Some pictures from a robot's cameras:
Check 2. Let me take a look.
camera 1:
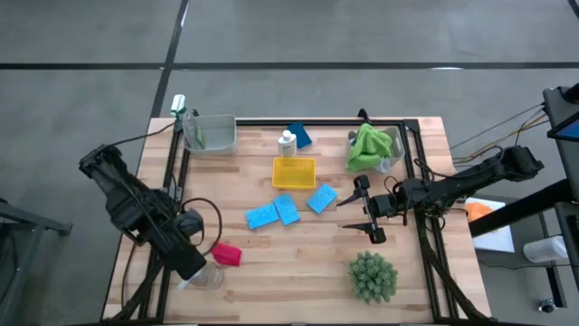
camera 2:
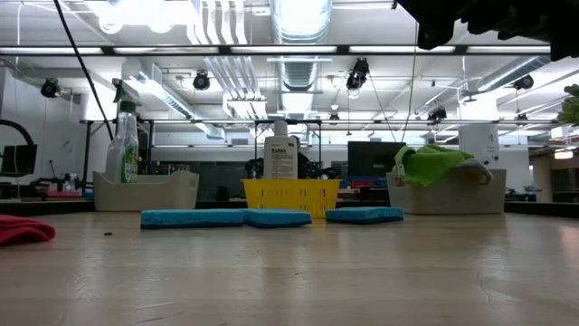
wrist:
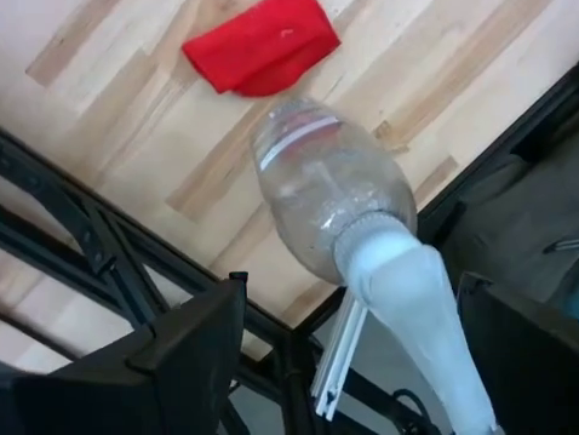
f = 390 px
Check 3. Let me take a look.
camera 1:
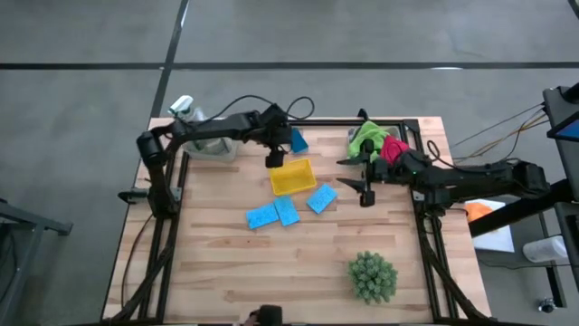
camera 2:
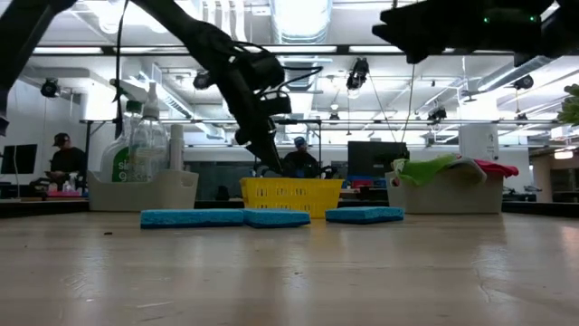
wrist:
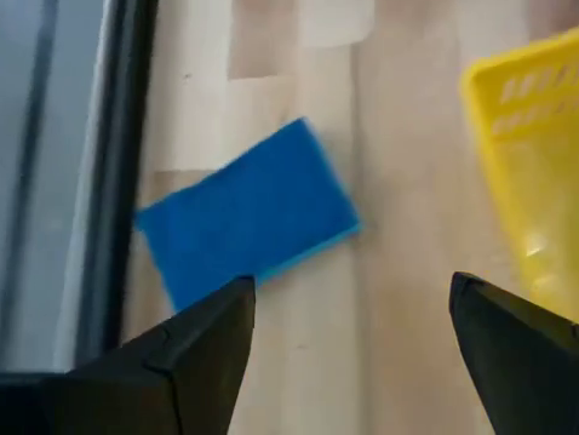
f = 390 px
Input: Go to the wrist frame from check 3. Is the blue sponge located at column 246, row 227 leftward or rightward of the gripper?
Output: Left, as far as I can tell.
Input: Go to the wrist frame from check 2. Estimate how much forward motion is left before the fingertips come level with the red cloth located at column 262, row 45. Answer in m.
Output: 0.219 meters or so.
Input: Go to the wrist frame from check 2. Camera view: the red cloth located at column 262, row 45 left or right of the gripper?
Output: Looks like left.
